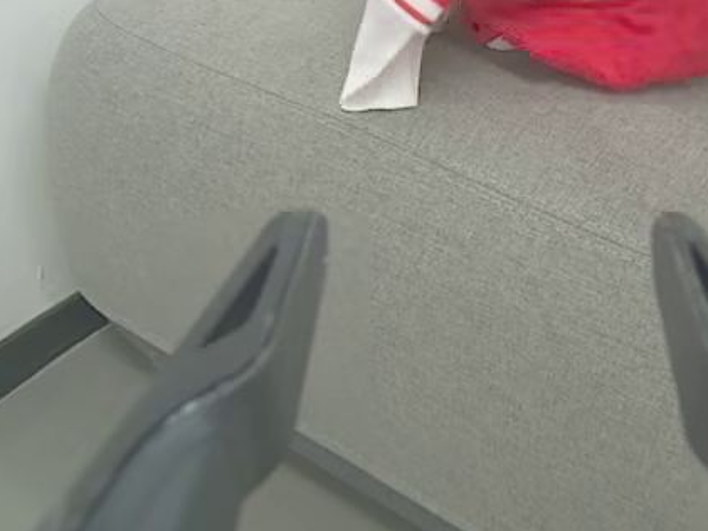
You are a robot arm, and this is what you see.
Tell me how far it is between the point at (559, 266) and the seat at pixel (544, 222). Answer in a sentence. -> It's about 2.2cm.
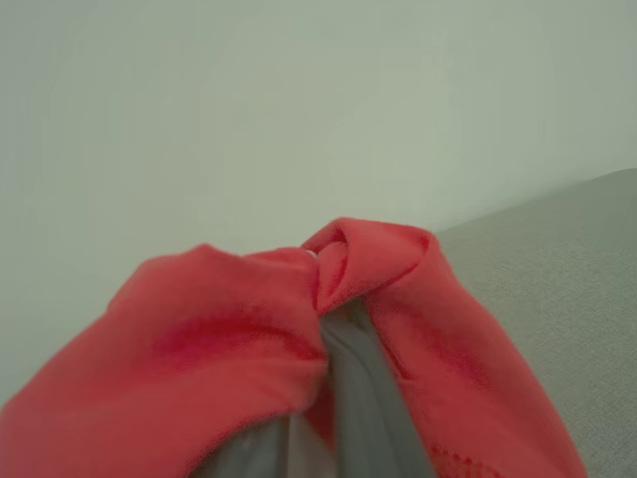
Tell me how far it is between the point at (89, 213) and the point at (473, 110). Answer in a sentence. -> It's about 44.9cm.
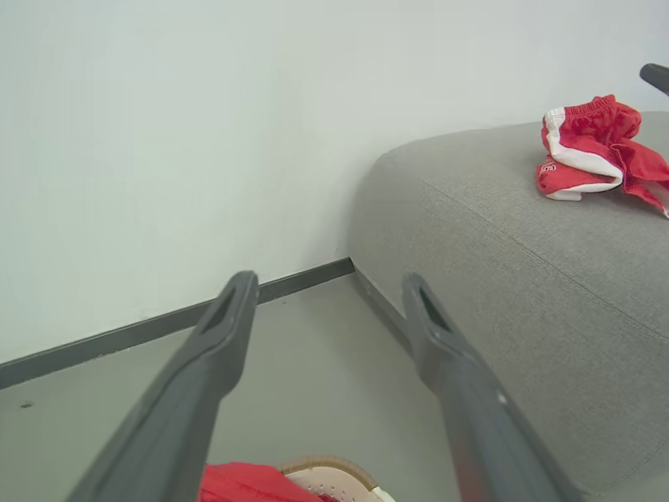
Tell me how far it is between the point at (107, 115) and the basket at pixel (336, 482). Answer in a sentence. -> It's about 51.9cm.
